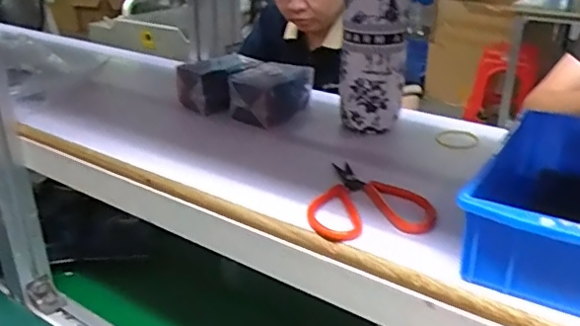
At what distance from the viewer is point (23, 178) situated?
0.644 m

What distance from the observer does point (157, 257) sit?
802 mm

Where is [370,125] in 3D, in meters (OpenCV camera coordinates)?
(0.083, -0.038, 0.587)

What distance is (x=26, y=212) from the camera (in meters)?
0.665

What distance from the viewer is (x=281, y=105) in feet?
2.038

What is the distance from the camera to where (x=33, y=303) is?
68.1 centimetres

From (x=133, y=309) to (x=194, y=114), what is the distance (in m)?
0.266

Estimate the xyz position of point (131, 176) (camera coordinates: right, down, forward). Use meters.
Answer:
(-0.144, 0.012, 0.514)

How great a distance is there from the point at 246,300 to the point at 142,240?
205 mm

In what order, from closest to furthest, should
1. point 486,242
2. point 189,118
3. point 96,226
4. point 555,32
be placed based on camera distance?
1. point 486,242
2. point 189,118
3. point 96,226
4. point 555,32

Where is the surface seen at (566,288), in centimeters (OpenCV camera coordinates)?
(16.4, 7.5, 33.6)

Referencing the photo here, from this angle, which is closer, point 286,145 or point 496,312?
point 496,312

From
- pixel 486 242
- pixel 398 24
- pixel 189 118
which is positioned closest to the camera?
pixel 486 242

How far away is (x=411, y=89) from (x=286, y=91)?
530 millimetres

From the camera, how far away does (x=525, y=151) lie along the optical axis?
487 mm

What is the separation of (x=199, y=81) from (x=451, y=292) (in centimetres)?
37.7

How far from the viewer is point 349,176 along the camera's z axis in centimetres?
49.1

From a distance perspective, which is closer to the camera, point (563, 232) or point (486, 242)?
point (563, 232)

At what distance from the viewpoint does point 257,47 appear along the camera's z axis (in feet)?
3.827

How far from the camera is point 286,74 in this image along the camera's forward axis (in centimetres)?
63.2

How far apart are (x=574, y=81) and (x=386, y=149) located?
0.504m

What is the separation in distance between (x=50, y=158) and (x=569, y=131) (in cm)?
49.3

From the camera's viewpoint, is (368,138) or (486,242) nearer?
(486,242)
